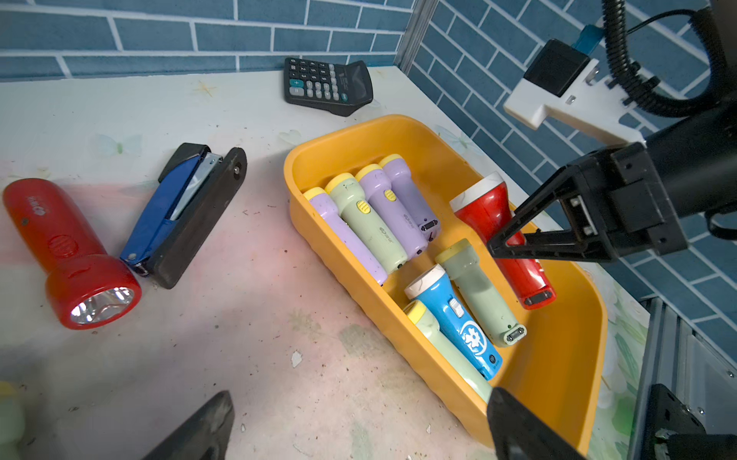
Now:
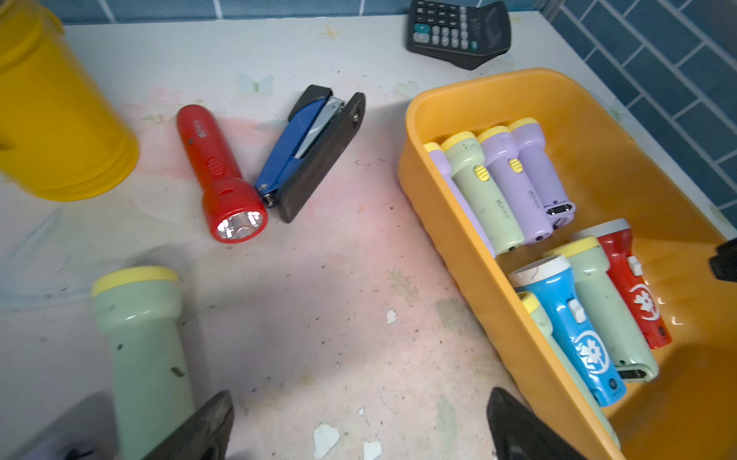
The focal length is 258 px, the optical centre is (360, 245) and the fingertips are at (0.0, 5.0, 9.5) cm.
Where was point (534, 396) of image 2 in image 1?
[438, 389]
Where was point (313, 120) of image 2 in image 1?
[189, 178]
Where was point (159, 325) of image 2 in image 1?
out of view
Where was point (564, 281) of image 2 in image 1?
[443, 285]
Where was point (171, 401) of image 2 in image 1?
out of view
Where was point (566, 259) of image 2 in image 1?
[441, 267]
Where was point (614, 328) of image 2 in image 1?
[488, 311]
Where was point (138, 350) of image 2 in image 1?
out of view
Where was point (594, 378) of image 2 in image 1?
[479, 358]
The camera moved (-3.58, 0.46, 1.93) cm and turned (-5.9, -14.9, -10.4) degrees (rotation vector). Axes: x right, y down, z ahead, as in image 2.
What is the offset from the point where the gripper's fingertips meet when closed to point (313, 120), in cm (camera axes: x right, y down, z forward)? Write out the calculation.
In image 1: (189, 178)
Lens distortion: small
With the camera's turn undone = (189, 178) rotated by (5.9, 14.9, 10.4) degrees = (284, 137)
Disparity in x = 284 - 313 = -29 px
Pixels from centre = 284 - 360 = -76 px
Depth = (focal length * move right - pixels from centre * move ahead) / disparity = (258 * (-3.58) - (-76) * 1.93) / (-29) = (-923.64 - (-146.68)) / (-29) = -776.96 / (-29) = 26.8 cm
Right of the camera: about -4.8 cm
Down from the camera: about -12.2 cm
Offset = (right, down, depth) - fingertips = (-4.8, -12.2, 26.8) - (0.0, 5.0, 9.5) = (-4.8, -17.2, 17.3) cm
If I closed now, would that point be between the fingertips? no
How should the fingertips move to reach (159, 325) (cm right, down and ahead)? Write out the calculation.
In image 1: out of view, so can't triangulate
Estimated depth: about 16.6 cm
Right of the camera: about -12.9 cm
Down from the camera: about 4.8 cm
Offset = (right, down, depth) - fingertips = (-12.9, 4.8, 16.6) - (0.0, 5.0, 9.5) = (-12.9, -0.2, 7.1) cm
If I closed now, would that point be between the fingertips? no
